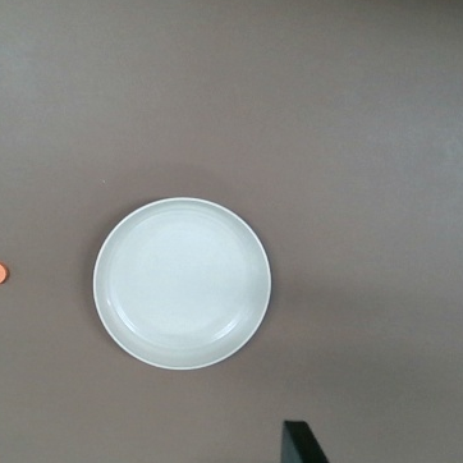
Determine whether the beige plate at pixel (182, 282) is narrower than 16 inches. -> Yes.
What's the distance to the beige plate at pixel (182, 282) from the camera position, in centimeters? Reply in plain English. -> The distance from the camera to the beige plate at pixel (182, 282) is 57.2 centimeters.
